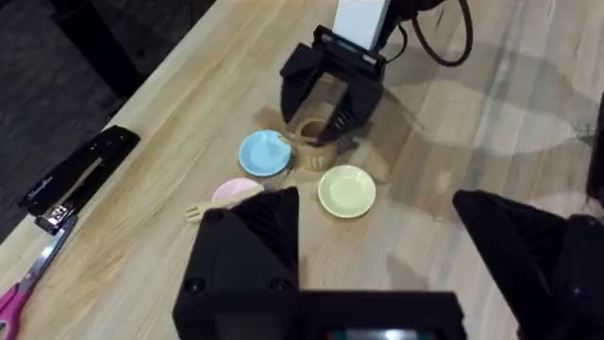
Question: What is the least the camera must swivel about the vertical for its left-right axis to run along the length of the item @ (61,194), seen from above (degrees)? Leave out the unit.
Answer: 61

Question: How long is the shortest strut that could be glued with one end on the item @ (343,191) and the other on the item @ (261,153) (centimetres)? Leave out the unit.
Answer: 5.7

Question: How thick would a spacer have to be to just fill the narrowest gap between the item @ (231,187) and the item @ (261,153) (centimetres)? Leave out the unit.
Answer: 1.1

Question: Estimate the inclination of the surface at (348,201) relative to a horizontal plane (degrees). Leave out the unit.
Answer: 4

